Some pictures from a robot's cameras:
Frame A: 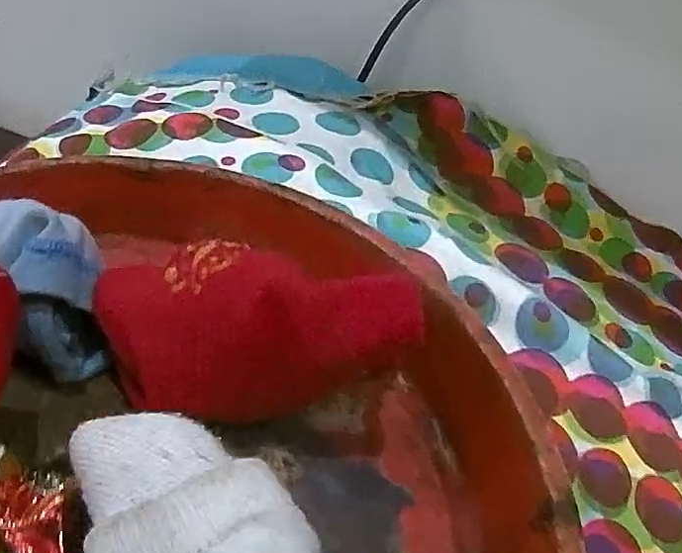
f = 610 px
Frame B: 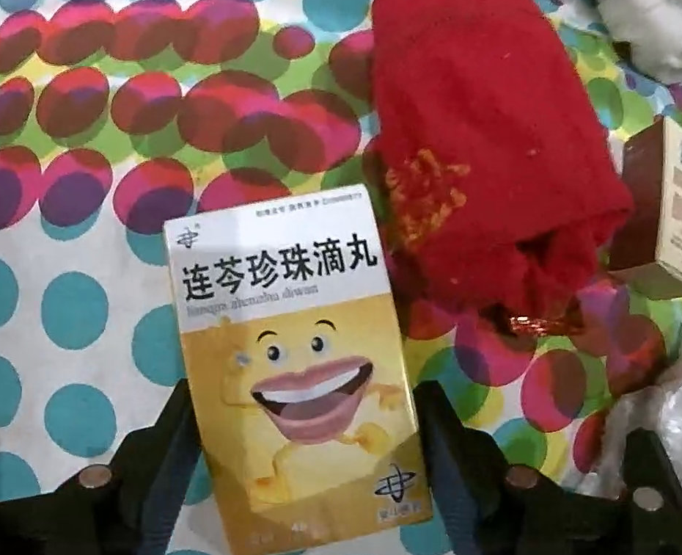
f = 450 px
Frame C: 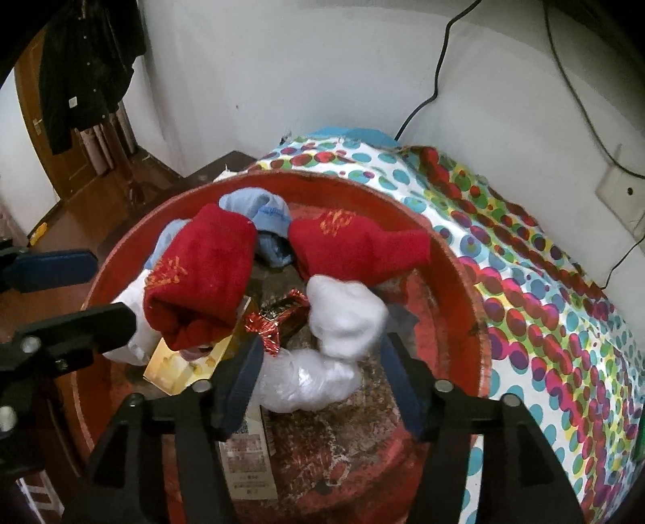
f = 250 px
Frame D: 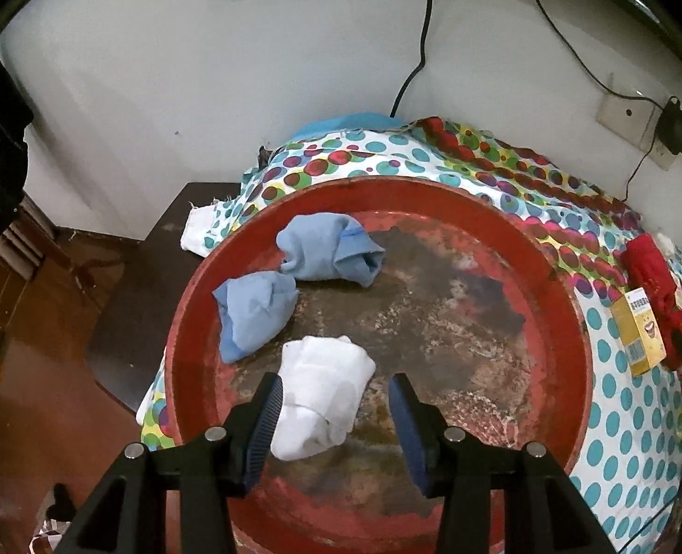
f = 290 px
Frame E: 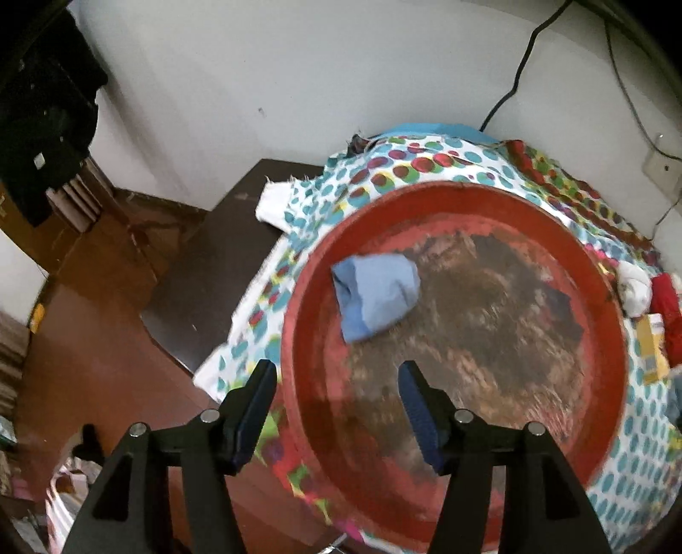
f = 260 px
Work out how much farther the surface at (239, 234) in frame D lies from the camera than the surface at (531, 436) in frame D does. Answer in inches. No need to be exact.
3 inches

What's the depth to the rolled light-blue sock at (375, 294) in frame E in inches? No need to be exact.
7 inches

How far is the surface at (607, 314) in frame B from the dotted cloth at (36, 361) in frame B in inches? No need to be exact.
8 inches

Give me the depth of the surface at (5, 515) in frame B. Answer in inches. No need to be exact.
2 inches

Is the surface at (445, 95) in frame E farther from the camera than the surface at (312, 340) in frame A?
yep

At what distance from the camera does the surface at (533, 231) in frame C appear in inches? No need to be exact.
10 inches

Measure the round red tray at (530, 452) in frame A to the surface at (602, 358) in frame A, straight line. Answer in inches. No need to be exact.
4 inches

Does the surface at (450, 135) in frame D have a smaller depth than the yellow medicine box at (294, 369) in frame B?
nope

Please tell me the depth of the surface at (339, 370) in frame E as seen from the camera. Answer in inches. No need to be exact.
8 inches

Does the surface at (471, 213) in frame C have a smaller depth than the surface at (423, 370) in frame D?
nope

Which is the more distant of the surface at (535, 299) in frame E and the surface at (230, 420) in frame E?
the surface at (535, 299) in frame E

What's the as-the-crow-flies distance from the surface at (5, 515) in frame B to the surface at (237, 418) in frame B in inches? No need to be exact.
2 inches

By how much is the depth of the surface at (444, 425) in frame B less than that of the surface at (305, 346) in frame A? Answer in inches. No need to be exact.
3 inches

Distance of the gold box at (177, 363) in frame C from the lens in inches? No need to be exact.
5 inches

